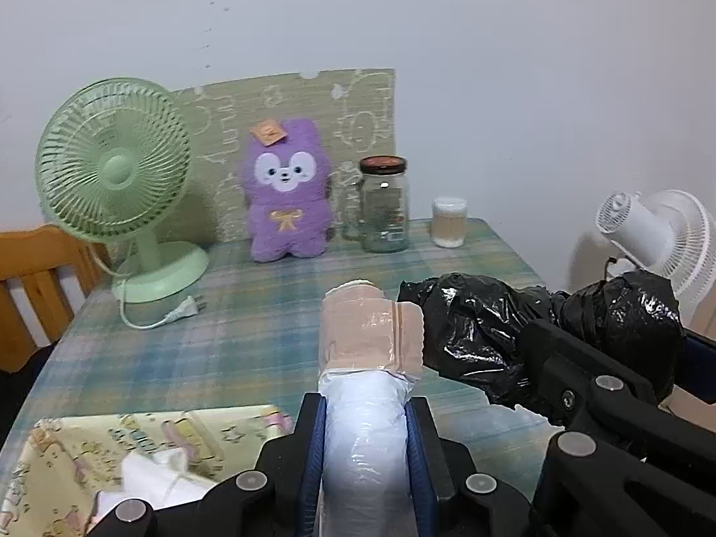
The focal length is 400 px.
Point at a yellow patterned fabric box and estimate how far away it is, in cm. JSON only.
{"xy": [52, 492], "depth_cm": 20.0}
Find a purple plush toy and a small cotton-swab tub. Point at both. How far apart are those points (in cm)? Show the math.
Purple plush toy: at (288, 200), depth ≈ 56.4 cm
Small cotton-swab tub: at (449, 223), depth ≈ 60.3 cm
Difference in the image plane ≈ 24.5 cm
Depth difference = 60.3 - 56.4 = 3.9 cm
Total distance = sqrt(difference in the image plane^2 + depth difference^2) = sqrt(24.5^2 + 3.9^2) = 24.8 cm
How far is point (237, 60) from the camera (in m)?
0.520
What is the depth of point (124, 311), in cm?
50.6
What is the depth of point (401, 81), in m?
0.582
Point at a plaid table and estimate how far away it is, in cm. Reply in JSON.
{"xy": [240, 330], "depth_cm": 46.4}
